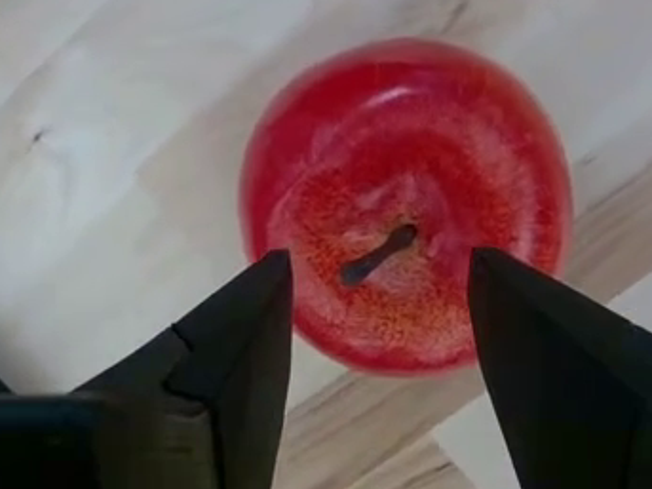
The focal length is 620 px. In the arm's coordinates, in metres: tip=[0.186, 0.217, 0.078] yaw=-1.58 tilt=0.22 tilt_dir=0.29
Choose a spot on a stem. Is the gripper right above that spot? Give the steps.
Stem: at (373, 257)
Where the gripper would land: (378, 249)
Gap right in the image ≈ -0.001 m
Gap up in the image ≈ -0.002 m
Image right, in the arm's axes = (cos(yaw), sin(yaw)) = (cos(-1.58), sin(-1.58)) = (-0.009, -1.000)
Image up, in the arm's axes = (-sin(yaw), cos(yaw)) = (1.000, -0.009)
Move = gap right × image right + gap up × image up = -0.001 × (-0.009, -1.000) + (-0.002) × (1.000, -0.009) = (-0.002, 0.001) m
Target = tip + move = (0.186, 0.217) + (-0.002, 0.001) = (0.184, 0.218) m
Length of the move = √((-0.002)² + 0.001²) = 0.002 m
Lined up (within 0.02 m)? 0.002 < 0.02, so yes
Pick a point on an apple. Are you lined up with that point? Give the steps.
Apple: at (403, 183)
Where the gripper would land: (378, 249)
Gap right in the image ≈ 0.005 m
Gap up in the image ≈ 0.014 m
Image right, in the arm's axes = (cos(yaw), sin(yaw)) = (cos(-1.58), sin(-1.58)) = (-0.009, -1.000)
Image up, in the arm's axes = (-sin(yaw), cos(yaw)) = (1.000, -0.009)
Move = gap right × image right + gap up × image up = 0.005 × (-0.009, -1.000) + 0.014 × (1.000, -0.009) = (0.014, -0.005) m
Target = tip + move = (0.186, 0.217) + (0.014, -0.005) = (0.200, 0.212) m
Length of the move = √(0.014² + (-0.005)²) = 0.015 m
Lined up (within 0.02 m)? 0.015 < 0.02, so yes
